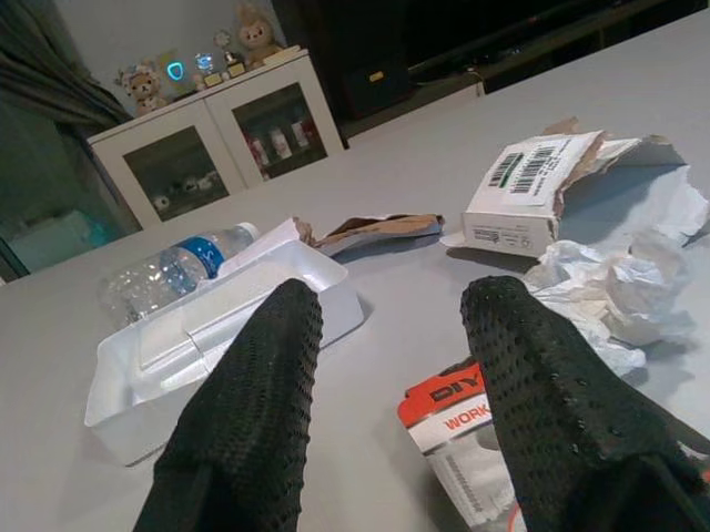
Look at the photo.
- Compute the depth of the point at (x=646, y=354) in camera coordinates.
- 0.177 m
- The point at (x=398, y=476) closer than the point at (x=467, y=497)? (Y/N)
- N
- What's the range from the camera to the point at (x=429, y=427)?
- 0.153 m
